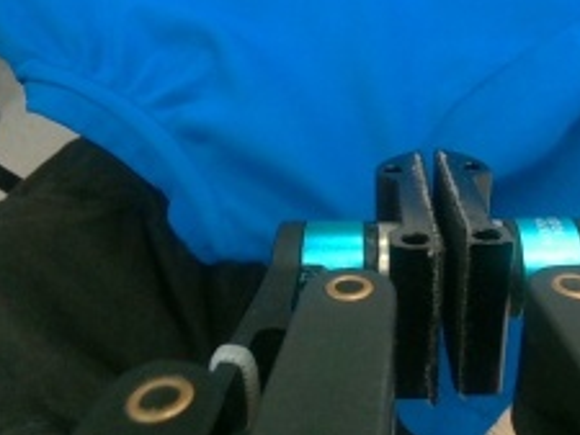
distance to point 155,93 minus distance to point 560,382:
6 in
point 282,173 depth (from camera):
7 in
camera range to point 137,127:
8 in
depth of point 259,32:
8 in
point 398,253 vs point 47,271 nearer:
point 398,253
